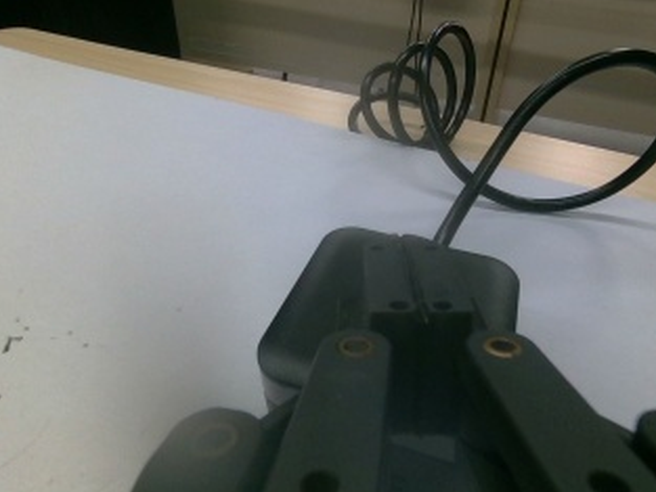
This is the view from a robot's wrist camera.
[INFO] the black adapter block located at [298, 308] depth (from camera): 11 centimetres
[INFO] the spot at pixel [443, 386] depth (from camera): 8 centimetres
[INFO] the spot at pixel [57, 24] depth (from camera): 101 centimetres
[INFO] the spot at pixel [269, 49] depth (from camera): 151 centimetres
[INFO] the spot at pixel [254, 21] depth (from camera): 148 centimetres
